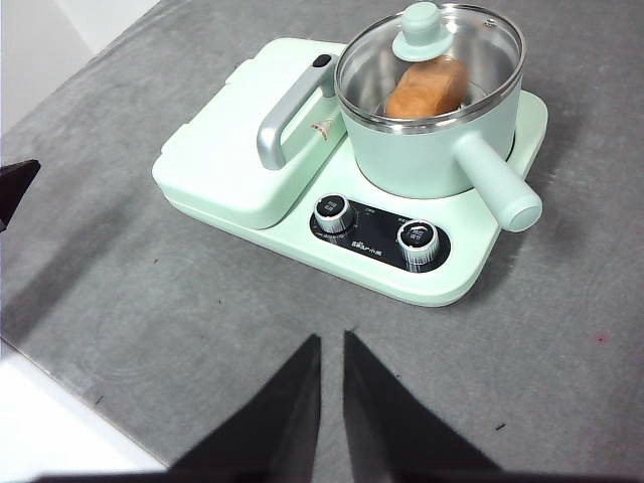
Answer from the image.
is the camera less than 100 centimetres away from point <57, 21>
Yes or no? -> no
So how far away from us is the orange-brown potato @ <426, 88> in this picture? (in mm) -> Around 375 millimetres.
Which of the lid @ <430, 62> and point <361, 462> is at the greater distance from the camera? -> The farther one is the lid @ <430, 62>.
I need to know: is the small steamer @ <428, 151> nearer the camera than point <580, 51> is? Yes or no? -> yes
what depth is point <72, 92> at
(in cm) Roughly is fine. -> About 81 centimetres from the camera.
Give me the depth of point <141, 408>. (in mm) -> It's about 420 millimetres away.
